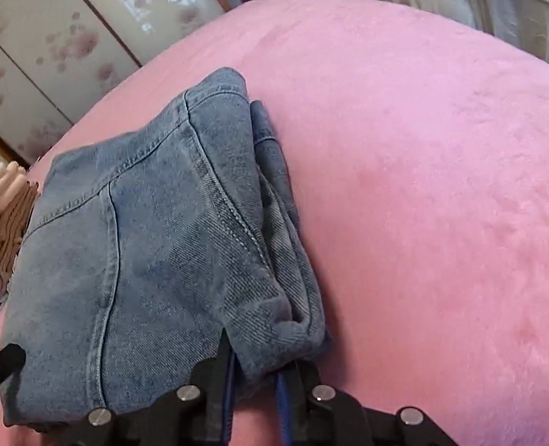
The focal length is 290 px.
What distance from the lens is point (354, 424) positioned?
0.194 feet

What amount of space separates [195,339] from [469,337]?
11.7 cm

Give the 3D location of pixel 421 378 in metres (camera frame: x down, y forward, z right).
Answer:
(0.054, 0.084, 0.055)

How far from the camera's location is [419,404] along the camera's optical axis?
0.259 ft

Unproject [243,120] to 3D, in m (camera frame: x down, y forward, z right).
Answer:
(-0.067, 0.181, -0.019)

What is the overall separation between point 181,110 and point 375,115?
146mm

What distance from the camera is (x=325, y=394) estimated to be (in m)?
0.072

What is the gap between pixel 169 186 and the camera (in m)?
0.180

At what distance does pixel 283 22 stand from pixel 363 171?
0.469 m

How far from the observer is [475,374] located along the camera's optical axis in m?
0.075

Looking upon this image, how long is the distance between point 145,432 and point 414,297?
10.4 centimetres

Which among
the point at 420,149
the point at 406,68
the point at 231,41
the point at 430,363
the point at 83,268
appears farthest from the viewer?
the point at 231,41

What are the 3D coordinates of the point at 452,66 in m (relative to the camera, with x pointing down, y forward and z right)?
(-0.139, 0.189, 0.152)

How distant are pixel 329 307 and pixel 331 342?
0.60 inches

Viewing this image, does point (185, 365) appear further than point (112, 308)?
No

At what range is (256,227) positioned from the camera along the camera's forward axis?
12.8 cm

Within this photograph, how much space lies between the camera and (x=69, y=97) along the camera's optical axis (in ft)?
5.293

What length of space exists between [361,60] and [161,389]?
29.9 cm

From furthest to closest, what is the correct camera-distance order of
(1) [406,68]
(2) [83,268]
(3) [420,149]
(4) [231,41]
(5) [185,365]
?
(4) [231,41] → (1) [406,68] → (2) [83,268] → (3) [420,149] → (5) [185,365]

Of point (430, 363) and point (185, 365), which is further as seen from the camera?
point (185, 365)

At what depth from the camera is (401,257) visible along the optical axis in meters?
0.117

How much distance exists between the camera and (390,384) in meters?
0.088
